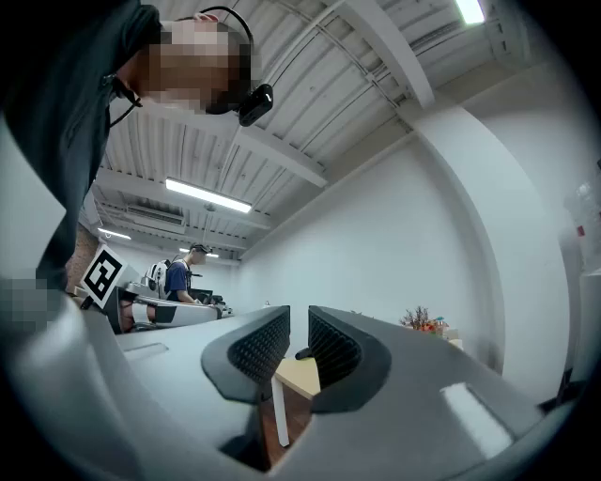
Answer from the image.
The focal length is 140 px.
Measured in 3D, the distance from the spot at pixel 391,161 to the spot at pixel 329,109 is 0.88 m.
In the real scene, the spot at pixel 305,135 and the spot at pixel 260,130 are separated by 0.55 m, point to point.
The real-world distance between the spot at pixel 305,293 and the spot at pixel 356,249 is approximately 1.02 m.
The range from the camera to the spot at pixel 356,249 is 1.52 m.
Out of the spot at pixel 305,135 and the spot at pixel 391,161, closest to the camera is the spot at pixel 391,161.
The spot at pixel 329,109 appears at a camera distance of 1.21 m.
